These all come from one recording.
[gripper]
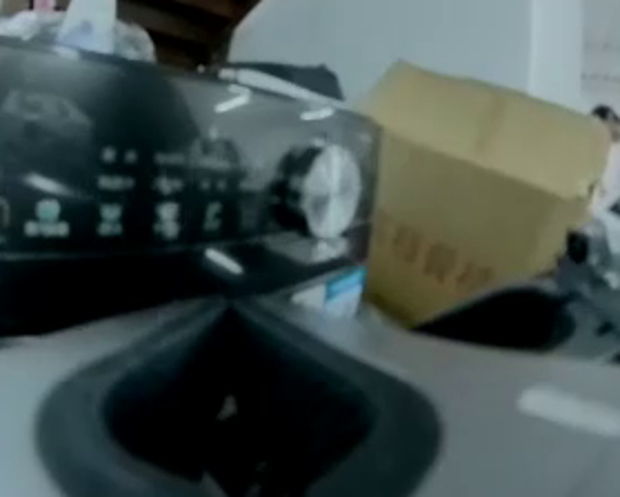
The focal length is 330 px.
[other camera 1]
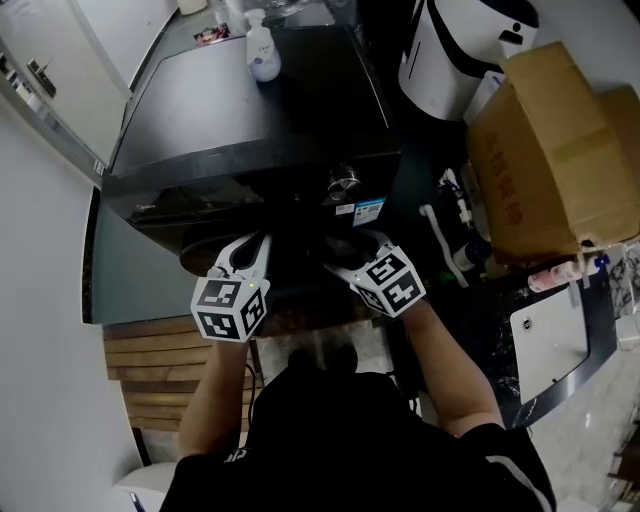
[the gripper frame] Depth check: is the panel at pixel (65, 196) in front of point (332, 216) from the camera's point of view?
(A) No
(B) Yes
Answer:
B
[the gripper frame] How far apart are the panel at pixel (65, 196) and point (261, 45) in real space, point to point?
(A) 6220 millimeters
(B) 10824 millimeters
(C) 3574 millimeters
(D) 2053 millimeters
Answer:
D
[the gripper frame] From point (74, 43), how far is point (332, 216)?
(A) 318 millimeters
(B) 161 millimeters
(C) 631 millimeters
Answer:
A
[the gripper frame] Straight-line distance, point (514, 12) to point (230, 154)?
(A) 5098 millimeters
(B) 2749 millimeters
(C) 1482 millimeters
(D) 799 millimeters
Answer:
C
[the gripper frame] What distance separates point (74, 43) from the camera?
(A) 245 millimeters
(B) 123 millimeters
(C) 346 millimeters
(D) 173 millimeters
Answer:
A
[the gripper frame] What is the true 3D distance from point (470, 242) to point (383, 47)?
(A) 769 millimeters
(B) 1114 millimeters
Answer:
B
